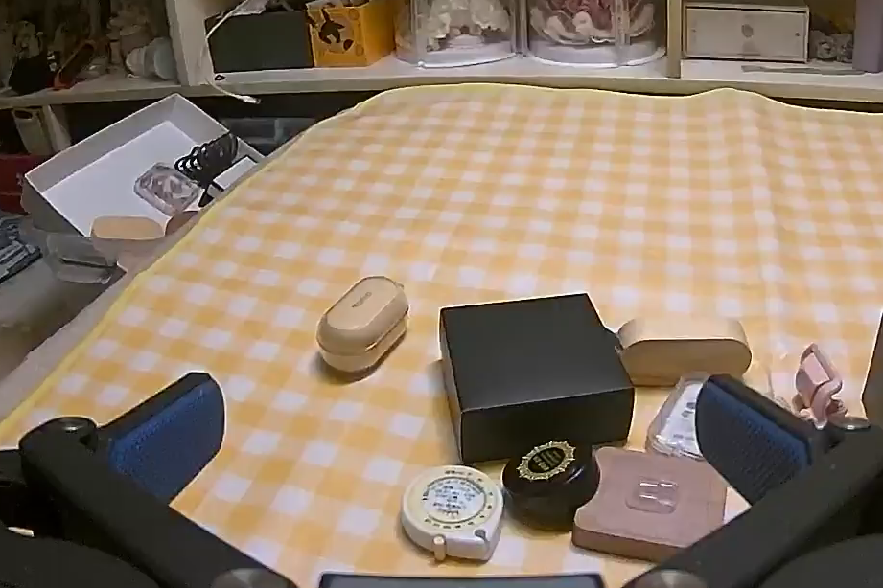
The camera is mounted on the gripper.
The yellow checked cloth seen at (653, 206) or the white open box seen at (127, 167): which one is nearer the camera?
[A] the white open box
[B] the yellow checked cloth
B
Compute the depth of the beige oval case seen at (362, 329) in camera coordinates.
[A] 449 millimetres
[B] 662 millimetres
A
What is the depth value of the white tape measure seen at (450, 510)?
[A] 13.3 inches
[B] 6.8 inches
A
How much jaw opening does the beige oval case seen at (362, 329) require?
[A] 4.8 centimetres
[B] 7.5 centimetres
A
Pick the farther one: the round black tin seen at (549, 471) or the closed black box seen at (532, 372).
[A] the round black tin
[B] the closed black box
B
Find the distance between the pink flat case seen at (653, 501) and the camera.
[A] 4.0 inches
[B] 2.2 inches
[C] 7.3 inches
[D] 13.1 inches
D
